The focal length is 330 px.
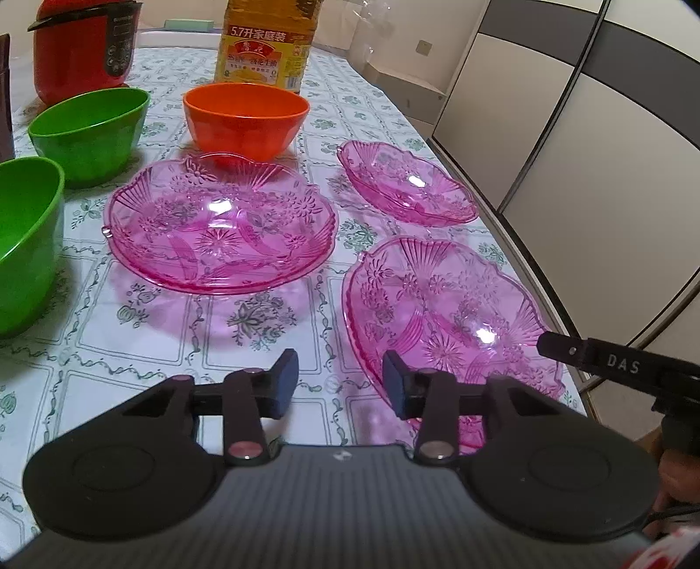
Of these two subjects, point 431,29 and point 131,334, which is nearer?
point 131,334

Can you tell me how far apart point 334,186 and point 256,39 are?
313 millimetres

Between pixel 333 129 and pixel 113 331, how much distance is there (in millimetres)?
464

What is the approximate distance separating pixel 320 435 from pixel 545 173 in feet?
4.627

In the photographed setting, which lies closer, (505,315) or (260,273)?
(260,273)

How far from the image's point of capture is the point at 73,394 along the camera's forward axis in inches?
5.24

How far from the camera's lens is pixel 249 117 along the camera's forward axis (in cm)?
28.0

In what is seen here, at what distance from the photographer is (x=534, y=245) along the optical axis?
1.218 metres

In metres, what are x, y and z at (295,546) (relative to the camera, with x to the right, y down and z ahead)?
(-0.007, 0.040, 0.036)

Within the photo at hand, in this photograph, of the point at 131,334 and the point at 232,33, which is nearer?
the point at 131,334

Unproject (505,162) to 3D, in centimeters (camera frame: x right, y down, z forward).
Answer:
(79.1, -54.8, 135.6)

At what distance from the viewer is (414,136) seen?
1.965 ft

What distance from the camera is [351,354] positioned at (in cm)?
21.7

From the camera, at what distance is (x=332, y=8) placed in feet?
4.287

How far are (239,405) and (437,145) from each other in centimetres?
212.6

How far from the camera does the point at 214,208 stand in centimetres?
28.0

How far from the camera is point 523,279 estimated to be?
119.9cm

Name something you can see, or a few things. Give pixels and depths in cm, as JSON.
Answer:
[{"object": "worktop", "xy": [145, 346], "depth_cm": 17.4}]
